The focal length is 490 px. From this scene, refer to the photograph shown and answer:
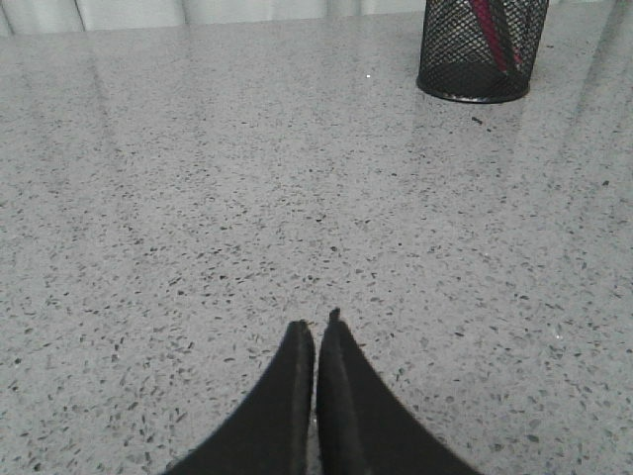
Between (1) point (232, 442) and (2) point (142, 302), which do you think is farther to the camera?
(2) point (142, 302)

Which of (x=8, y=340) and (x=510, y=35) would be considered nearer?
(x=8, y=340)

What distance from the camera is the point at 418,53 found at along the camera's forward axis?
44.1cm

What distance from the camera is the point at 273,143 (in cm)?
30.4

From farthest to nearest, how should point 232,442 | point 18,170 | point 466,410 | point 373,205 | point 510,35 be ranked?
point 510,35
point 18,170
point 373,205
point 466,410
point 232,442

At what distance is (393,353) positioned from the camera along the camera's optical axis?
0.553 feet

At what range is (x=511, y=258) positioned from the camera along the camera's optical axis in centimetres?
20.7

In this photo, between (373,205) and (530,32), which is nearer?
(373,205)

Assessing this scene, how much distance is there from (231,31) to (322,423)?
0.502 meters

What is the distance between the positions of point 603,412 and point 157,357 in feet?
0.471

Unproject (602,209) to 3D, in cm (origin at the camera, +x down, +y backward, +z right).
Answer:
(-0.4, -23.5, 13.6)

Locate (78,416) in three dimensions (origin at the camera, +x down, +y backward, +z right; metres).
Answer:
(0.061, -0.152, -0.074)

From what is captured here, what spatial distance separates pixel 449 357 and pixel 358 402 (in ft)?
0.317

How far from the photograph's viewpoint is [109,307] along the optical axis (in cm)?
19.1

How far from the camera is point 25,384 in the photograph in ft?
0.533

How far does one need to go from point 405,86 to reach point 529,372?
0.262 m

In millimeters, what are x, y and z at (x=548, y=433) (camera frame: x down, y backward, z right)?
(63, -143, 67)

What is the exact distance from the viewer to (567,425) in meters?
0.145

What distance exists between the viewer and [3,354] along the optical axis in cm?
17.3

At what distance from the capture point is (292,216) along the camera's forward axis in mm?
238

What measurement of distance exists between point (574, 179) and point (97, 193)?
251mm

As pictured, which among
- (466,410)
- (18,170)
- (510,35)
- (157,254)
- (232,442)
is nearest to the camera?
(232,442)

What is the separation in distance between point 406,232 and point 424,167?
62 mm
